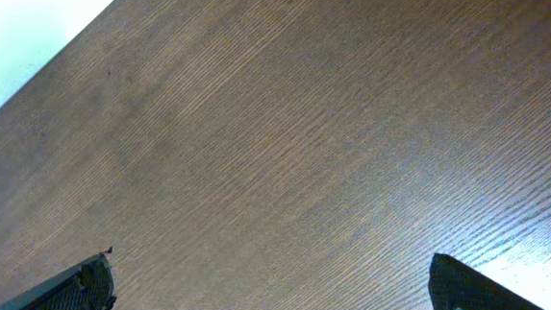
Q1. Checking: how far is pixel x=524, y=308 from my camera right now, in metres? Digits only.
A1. 0.065

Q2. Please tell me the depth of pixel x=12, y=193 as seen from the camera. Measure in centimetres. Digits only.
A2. 31.4

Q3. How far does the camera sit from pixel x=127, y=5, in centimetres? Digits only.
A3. 31.4

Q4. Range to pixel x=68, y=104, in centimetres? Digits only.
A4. 31.4

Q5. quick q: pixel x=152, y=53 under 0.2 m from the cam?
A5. No.

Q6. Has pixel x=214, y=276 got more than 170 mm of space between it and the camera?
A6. Yes.

